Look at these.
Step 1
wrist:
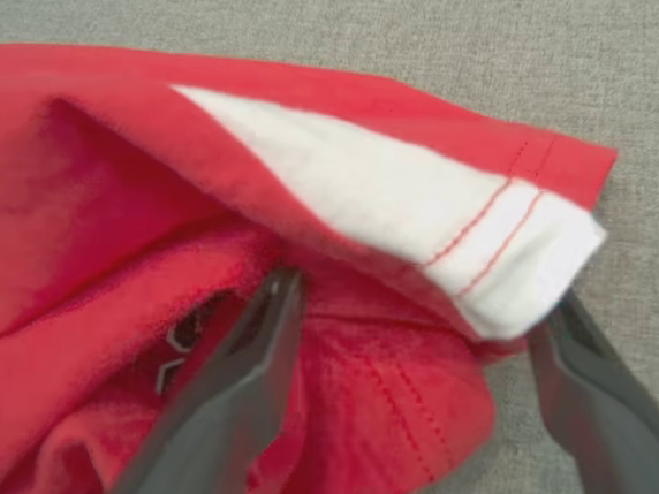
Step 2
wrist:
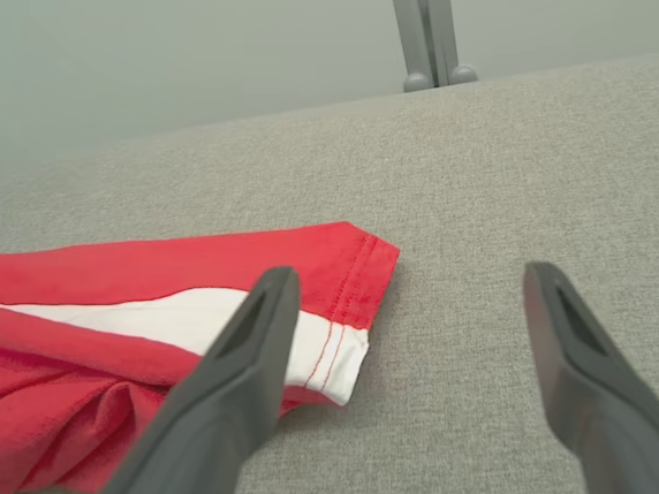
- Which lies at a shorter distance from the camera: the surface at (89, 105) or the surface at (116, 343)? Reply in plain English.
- The surface at (116, 343) is nearer.
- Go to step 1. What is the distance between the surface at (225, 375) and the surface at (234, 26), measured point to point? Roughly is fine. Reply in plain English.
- About 17 centimeters, straight-line.
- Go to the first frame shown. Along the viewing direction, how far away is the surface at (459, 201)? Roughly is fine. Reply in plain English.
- The camera is 8 centimeters from the surface at (459, 201).
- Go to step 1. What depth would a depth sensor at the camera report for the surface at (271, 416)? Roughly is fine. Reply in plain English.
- Somewhere near 9 centimeters.
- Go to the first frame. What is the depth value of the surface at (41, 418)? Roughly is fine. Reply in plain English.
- It's 10 centimeters away.
